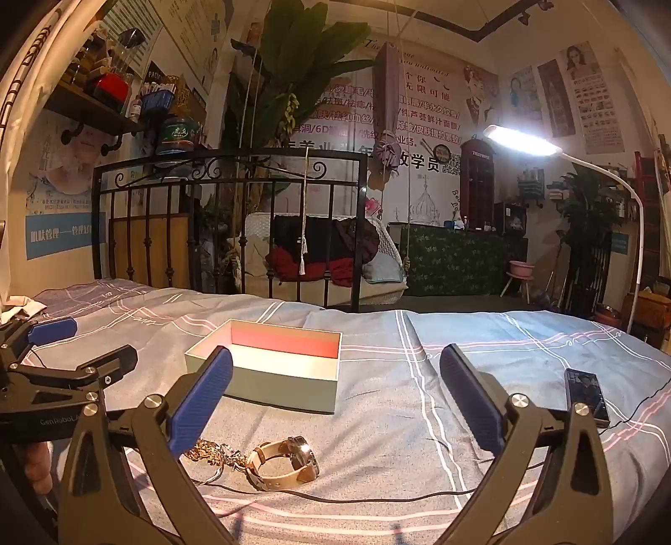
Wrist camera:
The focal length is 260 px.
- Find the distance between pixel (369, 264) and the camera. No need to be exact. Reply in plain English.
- Pixel (369, 264) appears at a camera distance of 1.7 m.
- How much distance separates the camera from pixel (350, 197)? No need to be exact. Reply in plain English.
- From the lens, pixel (350, 197) is about 2.7 m away.
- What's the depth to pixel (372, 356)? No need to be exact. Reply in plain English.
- Along the camera's viewing axis, pixel (372, 356) is 0.4 m out.
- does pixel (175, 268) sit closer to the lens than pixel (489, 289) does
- yep
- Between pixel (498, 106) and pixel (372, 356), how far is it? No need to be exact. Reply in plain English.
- Between pixel (372, 356) and pixel (498, 106), the distance is 4.2 m.
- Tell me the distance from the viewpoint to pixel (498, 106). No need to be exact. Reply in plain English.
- Pixel (498, 106) is at a depth of 2.7 m.
